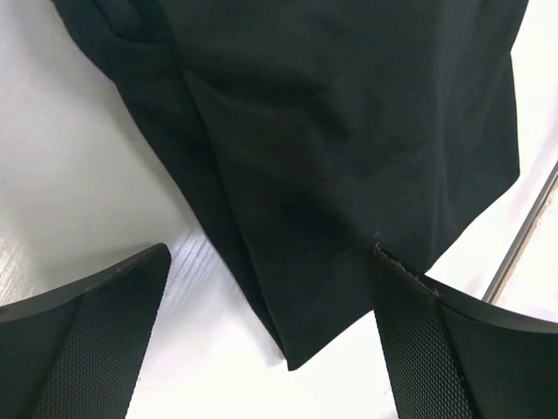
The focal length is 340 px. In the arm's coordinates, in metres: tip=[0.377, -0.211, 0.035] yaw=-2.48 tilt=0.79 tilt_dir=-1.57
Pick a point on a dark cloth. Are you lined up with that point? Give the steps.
Dark cloth: pixel (320, 130)
Spot straight below the gripper: (251, 241)
Gap right in the picture ≈ 0.032 m
Gap up in the picture ≈ 0.050 m
Picture right, in the arm's axes = (cos(yaw), sin(yaw)) = (cos(-2.48), sin(-2.48)) = (-0.789, -0.614)
Picture up, in the arm's axes = (-sin(yaw), cos(yaw)) = (0.614, -0.789)
Move = gap right · picture right + gap up · picture up = 0.032 · (-0.789, -0.614) + 0.050 · (0.614, -0.789) = (0.005, -0.059) m
Goal = tip + move = (0.377, -0.211) + (0.005, -0.059) = (0.382, -0.270) m
Distance to move = √(0.005² + (-0.059)²) = 0.059 m
Lined up (within 0.02 m)? 0.059 ≥ 0.02, so no
